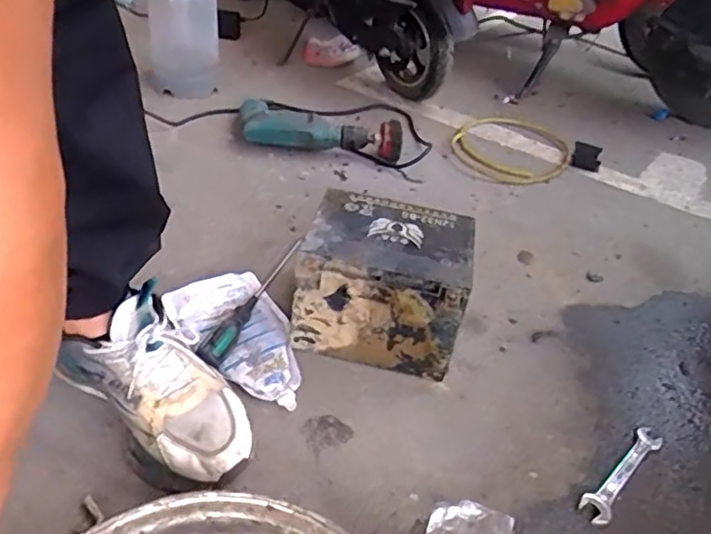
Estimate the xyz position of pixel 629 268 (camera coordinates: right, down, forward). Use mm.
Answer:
(358, 2, 794)

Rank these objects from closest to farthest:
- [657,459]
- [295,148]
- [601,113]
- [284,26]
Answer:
[657,459], [295,148], [601,113], [284,26]

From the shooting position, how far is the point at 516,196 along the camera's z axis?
93.2cm

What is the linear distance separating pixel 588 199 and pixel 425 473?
0.565 m

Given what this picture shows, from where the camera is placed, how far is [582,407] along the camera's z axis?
61.5 cm

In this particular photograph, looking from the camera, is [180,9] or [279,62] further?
[279,62]

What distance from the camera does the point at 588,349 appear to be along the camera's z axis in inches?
26.76

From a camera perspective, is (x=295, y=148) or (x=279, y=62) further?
(x=279, y=62)

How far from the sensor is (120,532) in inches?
16.00

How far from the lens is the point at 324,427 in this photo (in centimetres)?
58.1

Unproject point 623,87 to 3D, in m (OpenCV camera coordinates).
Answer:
(0.545, -0.365, 1.236)

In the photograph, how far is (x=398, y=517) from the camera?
518 millimetres

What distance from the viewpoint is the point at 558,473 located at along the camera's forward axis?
0.552m

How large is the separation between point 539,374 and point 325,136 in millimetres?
522

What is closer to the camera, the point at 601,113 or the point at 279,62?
the point at 601,113

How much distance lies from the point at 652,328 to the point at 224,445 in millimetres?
499

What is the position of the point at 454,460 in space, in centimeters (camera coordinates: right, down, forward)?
(9.3, 18.1, 56.7)

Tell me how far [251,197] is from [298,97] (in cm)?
54.9

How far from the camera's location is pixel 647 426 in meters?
0.589

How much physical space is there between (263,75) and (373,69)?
28.1cm

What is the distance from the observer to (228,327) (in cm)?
64.1

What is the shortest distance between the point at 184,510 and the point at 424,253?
1.080 ft

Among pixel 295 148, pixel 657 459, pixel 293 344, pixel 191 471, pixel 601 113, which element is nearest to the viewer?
pixel 191 471
